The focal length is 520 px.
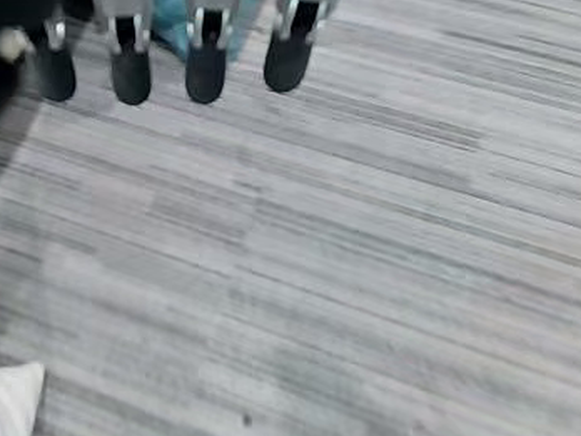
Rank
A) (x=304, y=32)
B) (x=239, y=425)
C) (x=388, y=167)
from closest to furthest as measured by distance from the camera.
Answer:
1. (x=304, y=32)
2. (x=239, y=425)
3. (x=388, y=167)

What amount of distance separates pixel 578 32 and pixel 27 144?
0.734 meters

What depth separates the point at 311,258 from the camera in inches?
24.49

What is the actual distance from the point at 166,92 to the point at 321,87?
203mm

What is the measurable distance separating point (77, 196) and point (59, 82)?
47.4 cm

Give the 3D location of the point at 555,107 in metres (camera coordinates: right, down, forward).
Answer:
(0.317, -0.139, 0.730)

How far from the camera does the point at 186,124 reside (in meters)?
0.657

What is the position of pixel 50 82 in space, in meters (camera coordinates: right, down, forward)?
(-0.080, -0.046, 0.164)

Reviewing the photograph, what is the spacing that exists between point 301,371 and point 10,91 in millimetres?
550

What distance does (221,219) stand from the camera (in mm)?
622

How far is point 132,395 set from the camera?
1.779 feet

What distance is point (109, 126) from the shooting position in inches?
25.23

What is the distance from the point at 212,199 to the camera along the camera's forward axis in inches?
24.75

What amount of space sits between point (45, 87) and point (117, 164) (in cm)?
47.6

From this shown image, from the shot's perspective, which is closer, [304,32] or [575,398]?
[304,32]

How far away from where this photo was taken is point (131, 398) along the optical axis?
1.773 feet

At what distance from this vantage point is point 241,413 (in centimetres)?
55.6

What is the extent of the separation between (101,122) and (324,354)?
384mm

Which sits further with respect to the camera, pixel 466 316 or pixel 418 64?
pixel 418 64

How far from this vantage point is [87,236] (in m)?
0.590

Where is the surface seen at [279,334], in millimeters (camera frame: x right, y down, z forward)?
(-14, 125, 588)

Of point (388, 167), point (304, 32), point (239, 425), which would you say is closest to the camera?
point (304, 32)

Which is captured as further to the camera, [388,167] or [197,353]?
[388,167]
